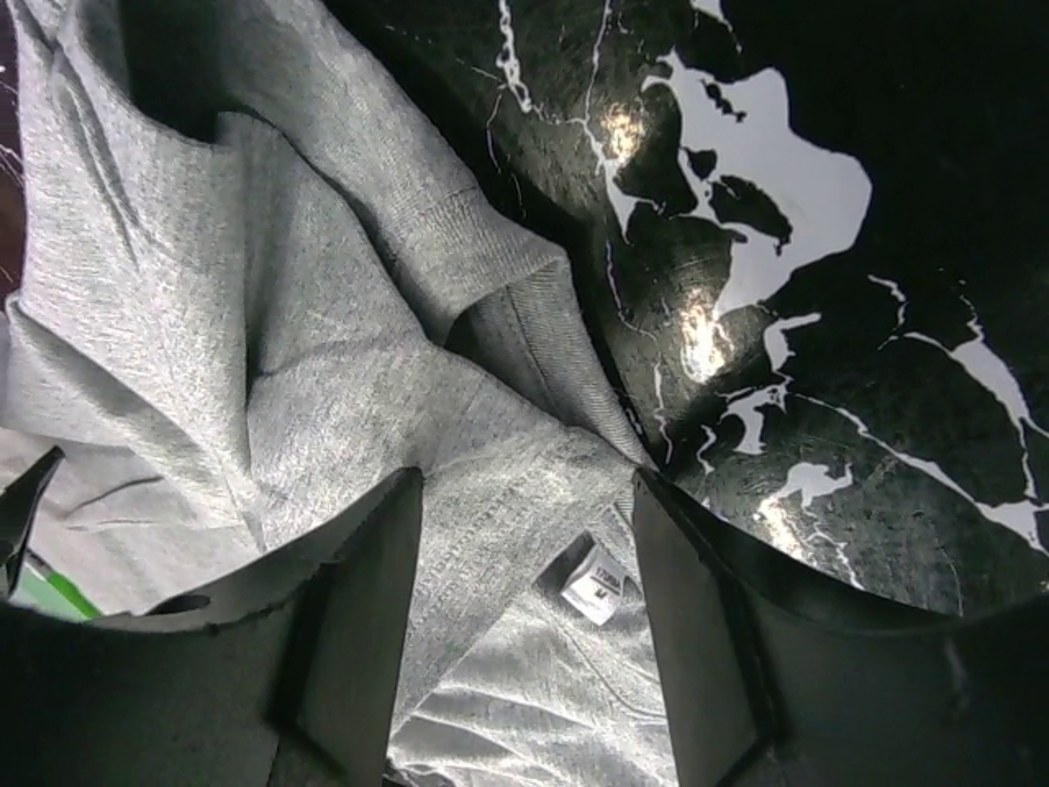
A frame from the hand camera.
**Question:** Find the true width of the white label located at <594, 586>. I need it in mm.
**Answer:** roughly 15 mm

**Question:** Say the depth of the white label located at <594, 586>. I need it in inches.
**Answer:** Depth: 6.6 in.

